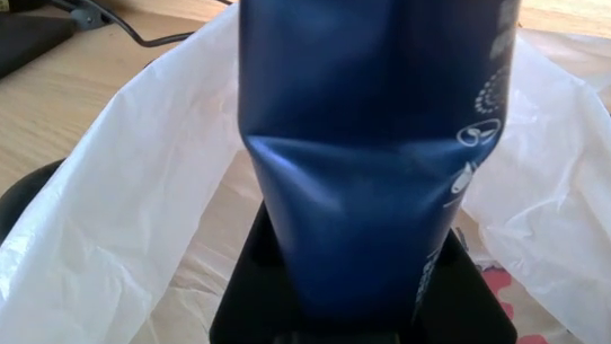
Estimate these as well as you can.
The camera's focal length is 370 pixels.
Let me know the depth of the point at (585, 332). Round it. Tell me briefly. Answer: 16cm, roughly.
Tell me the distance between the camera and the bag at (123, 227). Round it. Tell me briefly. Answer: I'd estimate 13cm.
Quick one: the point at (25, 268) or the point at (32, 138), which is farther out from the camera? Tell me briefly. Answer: I think the point at (32, 138).
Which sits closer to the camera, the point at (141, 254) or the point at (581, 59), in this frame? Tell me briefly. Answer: The point at (141, 254), by the look of it.
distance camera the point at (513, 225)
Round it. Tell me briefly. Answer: It's about 18cm away.
